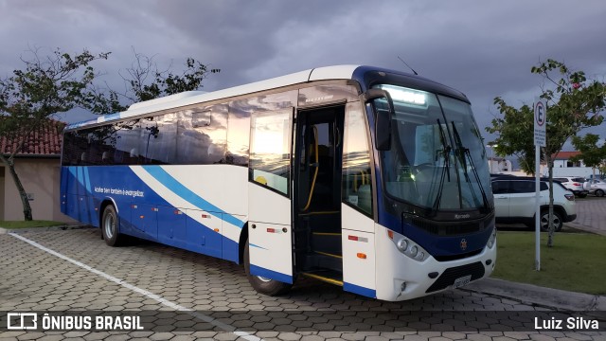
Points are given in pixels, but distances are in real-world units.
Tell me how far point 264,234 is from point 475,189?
2847mm

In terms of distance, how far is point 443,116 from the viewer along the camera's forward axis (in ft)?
19.1

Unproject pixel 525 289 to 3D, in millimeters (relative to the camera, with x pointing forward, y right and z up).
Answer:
(6441, 3139, -1680)

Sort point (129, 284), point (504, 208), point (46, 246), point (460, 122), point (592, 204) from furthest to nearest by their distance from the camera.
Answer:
point (592, 204), point (504, 208), point (46, 246), point (129, 284), point (460, 122)

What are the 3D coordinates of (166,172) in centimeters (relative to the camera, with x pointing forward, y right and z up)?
(867, -260, -5)

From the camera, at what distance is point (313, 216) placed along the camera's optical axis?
624cm

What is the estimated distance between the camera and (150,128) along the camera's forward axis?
948 cm

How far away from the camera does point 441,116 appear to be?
19.0 ft

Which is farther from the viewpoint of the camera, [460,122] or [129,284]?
[129,284]

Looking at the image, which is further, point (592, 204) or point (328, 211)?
point (592, 204)

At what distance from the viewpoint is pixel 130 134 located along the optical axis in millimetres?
10172

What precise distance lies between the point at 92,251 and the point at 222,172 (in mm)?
5040

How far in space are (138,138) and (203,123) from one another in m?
2.65

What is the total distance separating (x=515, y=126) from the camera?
1006 centimetres

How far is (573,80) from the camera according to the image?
9219 millimetres

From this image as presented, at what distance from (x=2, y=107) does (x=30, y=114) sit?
0.95 meters

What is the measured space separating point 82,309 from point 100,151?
6.33m

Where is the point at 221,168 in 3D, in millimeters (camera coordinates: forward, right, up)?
(7305, -1313, 38)

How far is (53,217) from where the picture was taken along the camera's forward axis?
2027cm

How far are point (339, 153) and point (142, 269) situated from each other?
459 centimetres

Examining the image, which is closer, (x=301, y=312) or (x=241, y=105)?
(x=301, y=312)

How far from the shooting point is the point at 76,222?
17062 millimetres

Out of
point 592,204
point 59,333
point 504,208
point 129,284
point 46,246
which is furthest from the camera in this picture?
point 592,204
